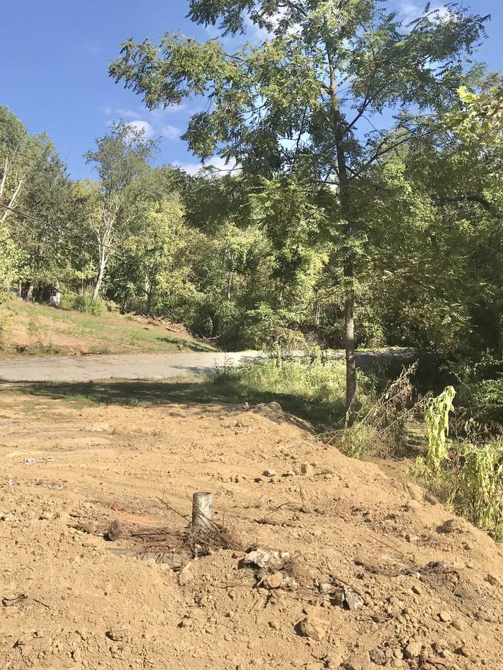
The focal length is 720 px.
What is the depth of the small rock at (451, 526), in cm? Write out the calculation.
Opposite edges: (436, 527), (471, 526)
Real span ≈ 28.8 cm
Span in the image = √((471 − 436)² + (527 − 526)²) = 35 px
Depth = focal length × real span ÷ span in the image = 720 × 28.8 ÷ 35 = 592.5 cm
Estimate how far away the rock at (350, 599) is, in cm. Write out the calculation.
Opposite edges: (335, 591), (362, 607)
Real span ≈ 19.3 cm
Span in the image = √((362 − 335)² + (607 − 591)²) = 31 px
Depth = focal length × real span ÷ span in the image = 720 × 19.3 ÷ 31 = 448.3 cm
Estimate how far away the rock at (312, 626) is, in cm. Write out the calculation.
Opposite edges: (296, 624), (326, 634)
Real span ≈ 17.3 cm
Span in the image = √((326 − 296)² + (634 − 624)²) = 32 px
Depth = focal length × real span ÷ span in the image = 720 × 17.3 ÷ 32 = 389.2 cm
